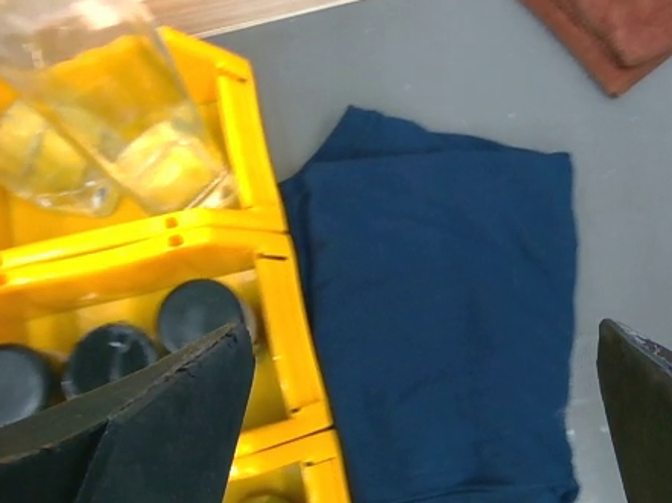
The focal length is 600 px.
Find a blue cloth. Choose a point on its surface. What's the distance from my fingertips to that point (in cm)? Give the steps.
Where the fingertips would meet: pixel (421, 337), depth ~ 14.9 cm
Blue cloth: pixel (435, 237), depth ~ 37.7 cm
Forward = object depth - fingertip depth = 37.7 - 14.9 = 22.8 cm
Right of the fingertips ~ 1.0 cm
Down from the fingertips ~ -3.4 cm
Straight-line distance = sqrt(forward**2 + right**2 + down**2) = sqrt(22.8**2 + 1.0**2 + (-3.4)**2) = 23.1 cm
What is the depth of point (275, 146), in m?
0.410
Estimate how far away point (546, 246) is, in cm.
39.2
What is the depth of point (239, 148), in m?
0.362
